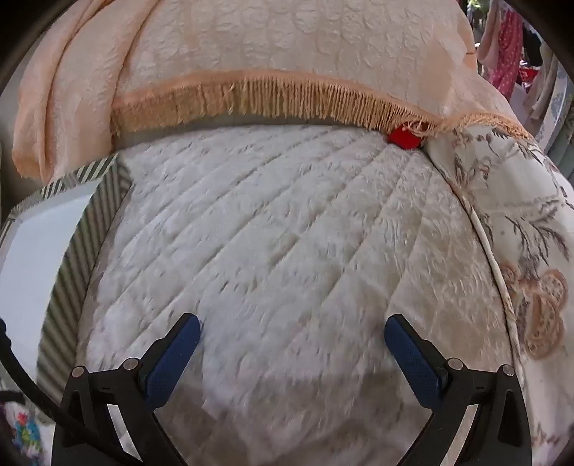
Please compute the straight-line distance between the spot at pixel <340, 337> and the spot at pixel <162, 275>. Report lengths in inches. The distance is about 4.5 inches.
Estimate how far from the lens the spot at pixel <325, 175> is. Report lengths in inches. I'd say 7.1 inches.
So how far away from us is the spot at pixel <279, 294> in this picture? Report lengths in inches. I'd say 4.8 inches.
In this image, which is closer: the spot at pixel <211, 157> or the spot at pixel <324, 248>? the spot at pixel <324, 248>
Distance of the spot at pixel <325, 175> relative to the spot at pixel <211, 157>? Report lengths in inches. approx 4.5 inches
